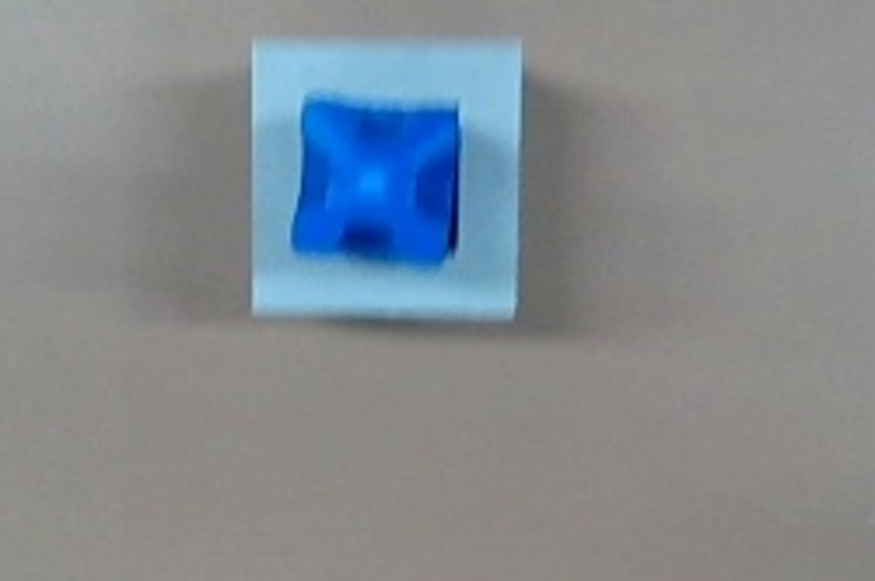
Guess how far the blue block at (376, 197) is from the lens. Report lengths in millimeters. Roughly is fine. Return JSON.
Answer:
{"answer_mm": 447}
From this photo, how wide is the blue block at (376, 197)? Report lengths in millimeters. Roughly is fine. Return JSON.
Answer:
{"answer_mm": 51}
